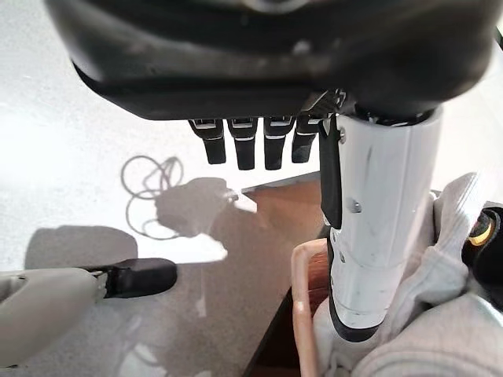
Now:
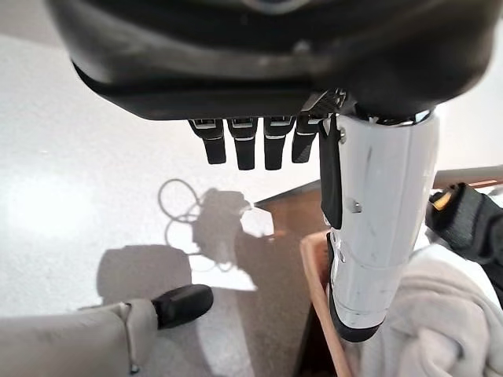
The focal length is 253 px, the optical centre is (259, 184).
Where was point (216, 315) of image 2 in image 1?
[176, 295]
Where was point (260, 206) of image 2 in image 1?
[245, 194]
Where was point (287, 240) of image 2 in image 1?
[267, 235]
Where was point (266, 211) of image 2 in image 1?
[252, 200]
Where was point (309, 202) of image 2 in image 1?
[298, 201]
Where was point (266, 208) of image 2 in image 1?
[252, 196]
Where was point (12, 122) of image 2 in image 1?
out of view
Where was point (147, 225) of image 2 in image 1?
[123, 184]
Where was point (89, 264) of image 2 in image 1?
[49, 211]
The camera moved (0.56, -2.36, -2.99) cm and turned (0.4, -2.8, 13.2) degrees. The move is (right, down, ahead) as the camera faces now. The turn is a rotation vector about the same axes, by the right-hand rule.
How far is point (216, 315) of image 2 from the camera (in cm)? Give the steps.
Match in image 1: (176, 295)
Lens distortion: small
Corrected for the turn = (176, 295) rotated by (-0.4, 2.8, -13.2) degrees = (216, 310)
Shift in y = 310 - 315 = -5 px, too small to triangulate
Estimated depth ~ 47.5 cm
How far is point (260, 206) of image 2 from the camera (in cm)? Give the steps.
Match in image 1: (245, 194)
Lens distortion: small
Corrected for the turn = (245, 194) rotated by (-0.4, 2.8, -13.2) degrees = (260, 197)
Shift in y = 197 - 206 = -9 px, too small to triangulate
Estimated depth ~ 56.4 cm
